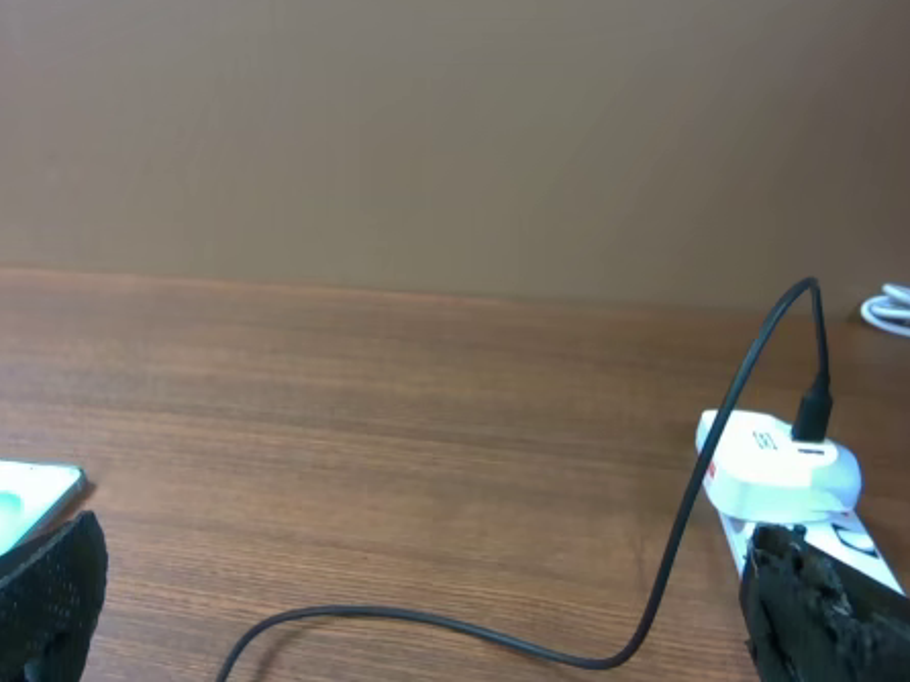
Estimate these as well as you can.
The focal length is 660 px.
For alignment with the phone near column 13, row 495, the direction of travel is left.
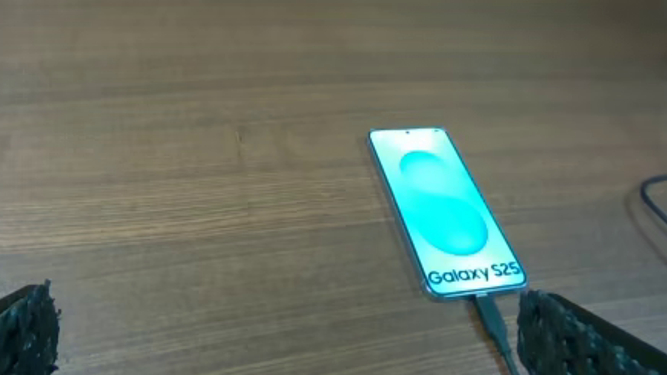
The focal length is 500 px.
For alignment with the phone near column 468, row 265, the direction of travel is right.
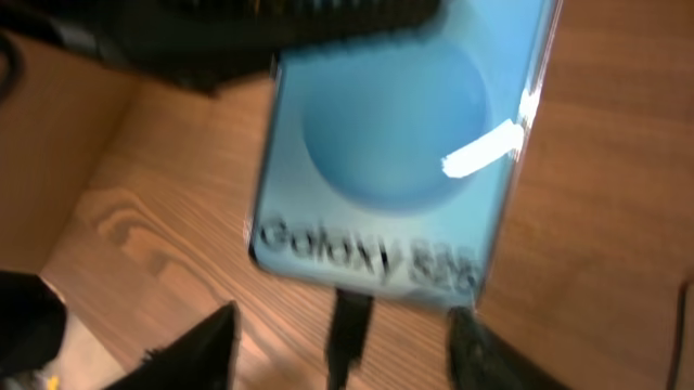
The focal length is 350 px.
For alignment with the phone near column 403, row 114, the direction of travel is right.
